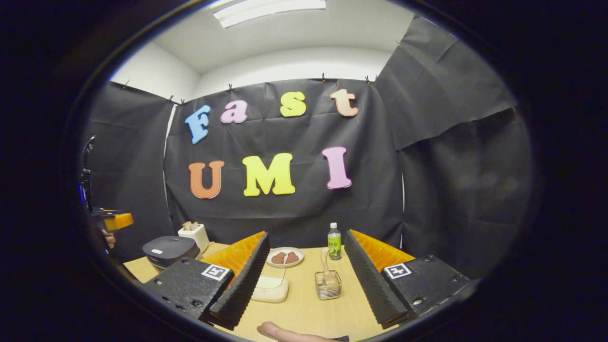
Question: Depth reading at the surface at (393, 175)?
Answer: ~95.9cm

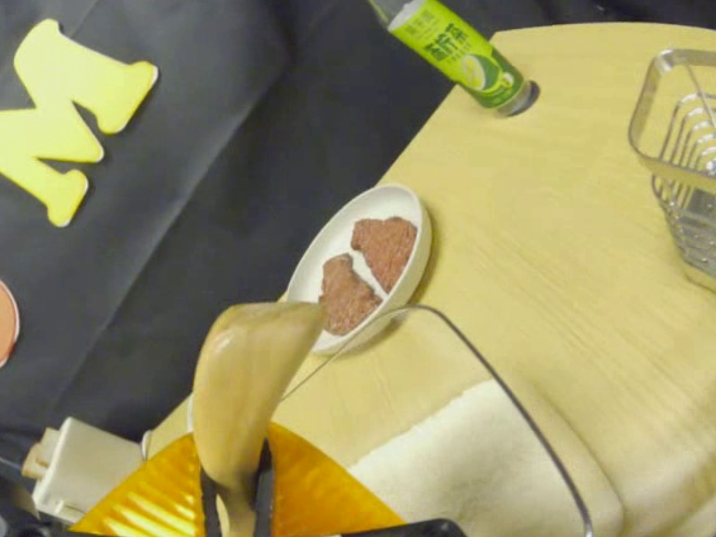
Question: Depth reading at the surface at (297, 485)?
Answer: ~9.5cm

